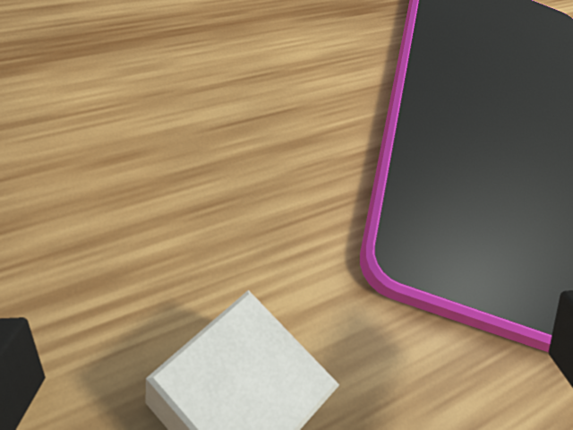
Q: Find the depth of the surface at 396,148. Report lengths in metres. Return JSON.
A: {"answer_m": 0.166}
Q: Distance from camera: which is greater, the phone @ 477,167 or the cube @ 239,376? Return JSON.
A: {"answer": "phone"}
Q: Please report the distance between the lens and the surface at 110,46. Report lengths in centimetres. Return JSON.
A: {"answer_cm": 17.0}
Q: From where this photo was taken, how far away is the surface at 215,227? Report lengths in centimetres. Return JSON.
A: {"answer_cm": 14.7}
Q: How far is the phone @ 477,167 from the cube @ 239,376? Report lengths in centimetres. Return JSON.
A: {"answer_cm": 11.0}
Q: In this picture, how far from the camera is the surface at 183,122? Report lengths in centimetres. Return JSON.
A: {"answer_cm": 16.2}
